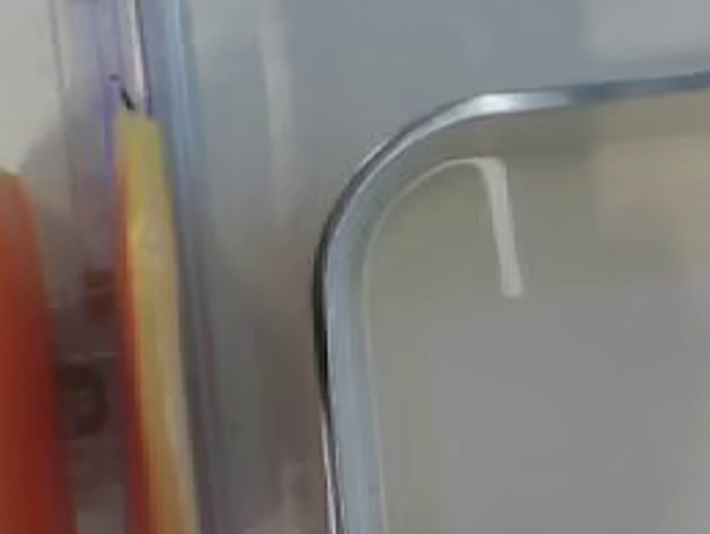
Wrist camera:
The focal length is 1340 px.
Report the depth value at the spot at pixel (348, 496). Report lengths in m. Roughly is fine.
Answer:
0.24 m
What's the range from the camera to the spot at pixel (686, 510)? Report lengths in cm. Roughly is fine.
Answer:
25 cm
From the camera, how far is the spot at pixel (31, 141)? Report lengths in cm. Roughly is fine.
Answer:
22 cm
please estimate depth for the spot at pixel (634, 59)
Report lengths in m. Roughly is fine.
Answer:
0.23 m
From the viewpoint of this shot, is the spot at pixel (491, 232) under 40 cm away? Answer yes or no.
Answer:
yes
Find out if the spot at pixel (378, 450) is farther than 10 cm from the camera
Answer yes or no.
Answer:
yes
